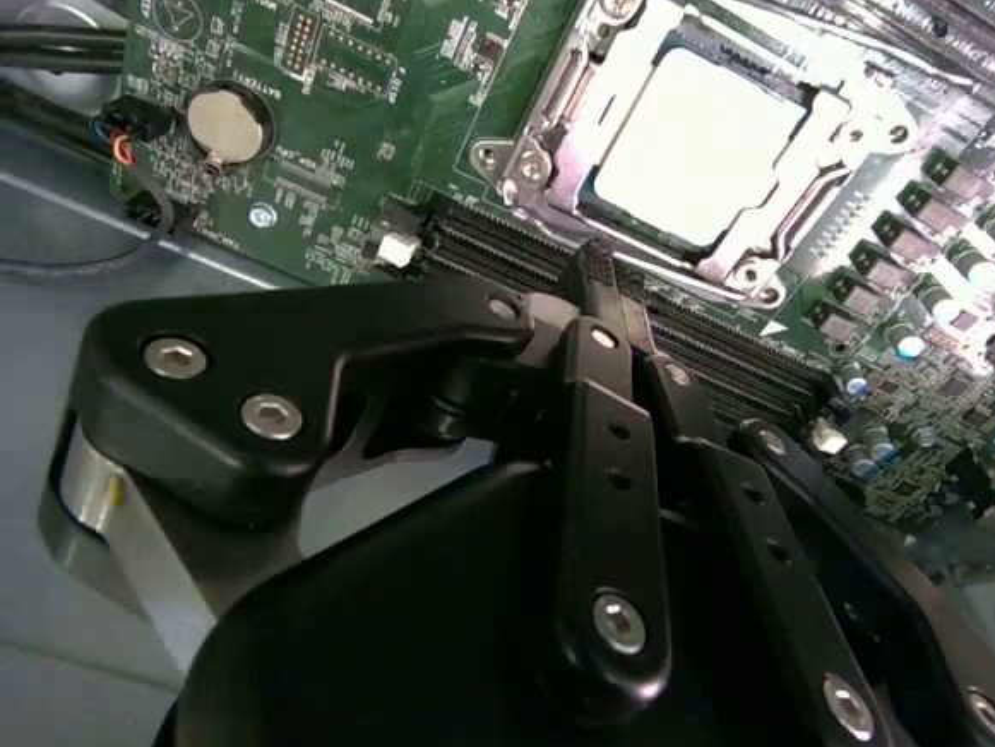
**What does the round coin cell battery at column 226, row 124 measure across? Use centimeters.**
Approximately 2.3 cm.

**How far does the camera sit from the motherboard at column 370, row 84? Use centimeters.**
That's 17.8 cm.

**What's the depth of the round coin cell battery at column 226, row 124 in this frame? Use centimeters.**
That's 17.9 cm.

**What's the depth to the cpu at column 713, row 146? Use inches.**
6.9 in.

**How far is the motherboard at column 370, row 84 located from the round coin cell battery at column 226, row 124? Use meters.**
I get 0.040 m.

